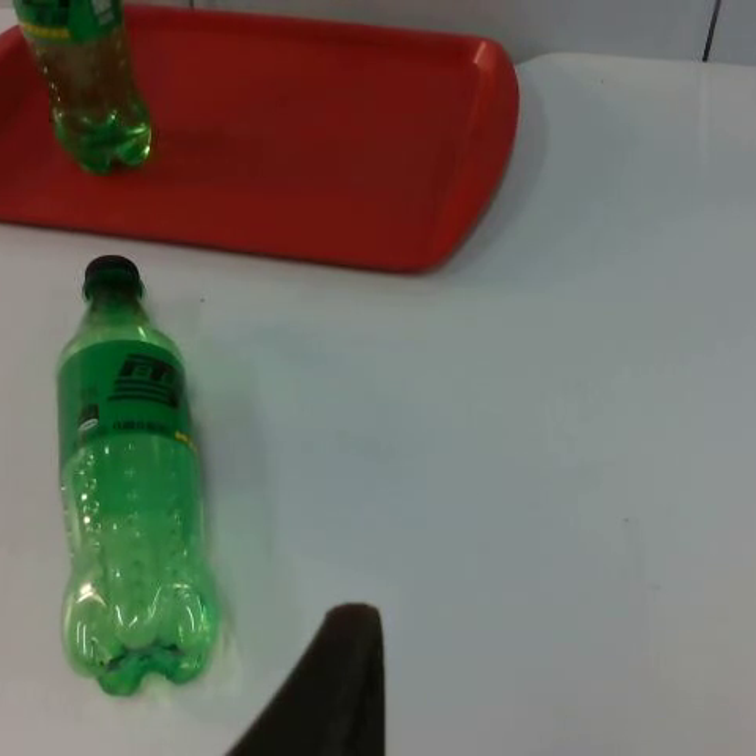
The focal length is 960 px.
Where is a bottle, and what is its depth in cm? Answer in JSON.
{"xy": [140, 618], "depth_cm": 38.4}
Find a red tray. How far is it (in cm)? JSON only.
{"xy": [323, 142], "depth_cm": 65.6}
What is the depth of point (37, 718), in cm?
40.4
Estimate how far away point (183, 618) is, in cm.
39.0
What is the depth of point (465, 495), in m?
0.474
